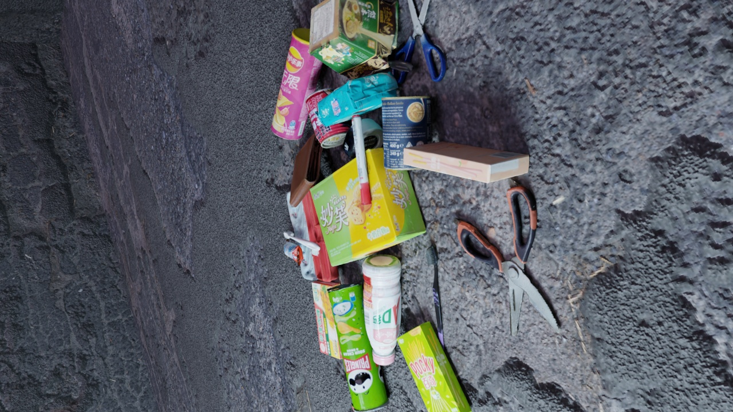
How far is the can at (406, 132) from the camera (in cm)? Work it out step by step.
Opposite edges: (406, 96), (406, 169)
True size parallel to the image plane ≈ 11.3 cm
Size in the image = 169 - 96 = 73 px
Focal length ≈ 530 px
Depth = focal length × true size / size in the image = 530 × 11.3 / 73 = 82.0 cm
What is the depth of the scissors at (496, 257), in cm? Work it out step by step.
Opposite edges: (524, 186), (550, 326)
True size parallel to the image plane ≈ 19.7 cm
Size in the image = √((550 - 524)² + (326 - 186)²) = 142 px
Depth = focal length × true size / size in the image = 530 × 19.7 / 142 = 73.5 cm
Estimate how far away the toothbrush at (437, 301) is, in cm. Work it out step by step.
Opposite edges: (429, 245), (443, 346)
True size parallel to the image plane ≈ 16.7 cm
Size in the image = √((443 - 429)² + (346 - 245)²) = 102 px
Depth = focal length × true size / size in the image = 530 × 16.7 / 102 = 86.8 cm
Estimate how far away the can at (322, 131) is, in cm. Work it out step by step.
Opposite edges: (313, 93), (339, 146)
True size parallel to the image plane ≈ 11.0 cm
Size in the image = √((339 - 313)² + (146 - 93)²) = 59 px
Depth = focal length × true size / size in the image = 530 × 11.0 / 59 = 98.8 cm
